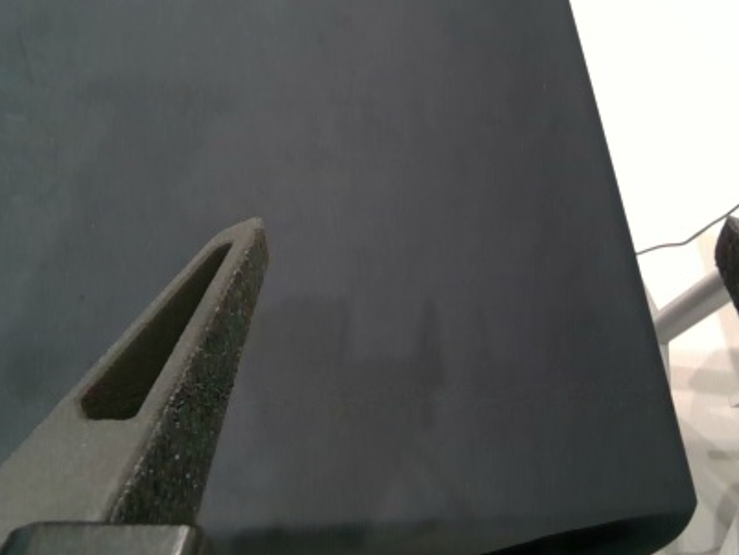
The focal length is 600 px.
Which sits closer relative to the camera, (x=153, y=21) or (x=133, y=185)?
(x=133, y=185)

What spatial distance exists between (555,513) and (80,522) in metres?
0.366

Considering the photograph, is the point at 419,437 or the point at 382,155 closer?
the point at 419,437

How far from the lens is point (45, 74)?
1.546ft

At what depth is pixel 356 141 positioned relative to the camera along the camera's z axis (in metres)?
0.485

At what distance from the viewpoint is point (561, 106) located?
1.756 ft

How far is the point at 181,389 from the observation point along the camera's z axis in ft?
0.287

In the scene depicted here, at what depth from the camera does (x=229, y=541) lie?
0.348 m

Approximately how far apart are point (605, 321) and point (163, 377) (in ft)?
1.355

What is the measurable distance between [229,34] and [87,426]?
0.497 metres

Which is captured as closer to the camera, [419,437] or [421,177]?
[419,437]

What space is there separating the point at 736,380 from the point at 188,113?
126.9cm

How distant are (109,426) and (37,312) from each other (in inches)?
13.94

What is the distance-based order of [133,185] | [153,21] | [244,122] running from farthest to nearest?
[153,21] > [244,122] > [133,185]

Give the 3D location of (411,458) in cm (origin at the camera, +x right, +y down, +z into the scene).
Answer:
(2.8, 11.4, 38.1)

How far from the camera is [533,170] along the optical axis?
1.631 feet

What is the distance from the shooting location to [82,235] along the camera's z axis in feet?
1.370

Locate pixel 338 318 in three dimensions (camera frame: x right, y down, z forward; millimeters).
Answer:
(-20, 27, 416)

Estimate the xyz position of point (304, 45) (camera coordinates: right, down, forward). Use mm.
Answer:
(-54, -202, 523)

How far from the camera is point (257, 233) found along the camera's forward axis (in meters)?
0.120

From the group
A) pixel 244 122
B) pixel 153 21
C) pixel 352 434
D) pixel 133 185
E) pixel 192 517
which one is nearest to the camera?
pixel 192 517

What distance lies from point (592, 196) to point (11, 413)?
0.438 m

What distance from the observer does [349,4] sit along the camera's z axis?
1.817 ft
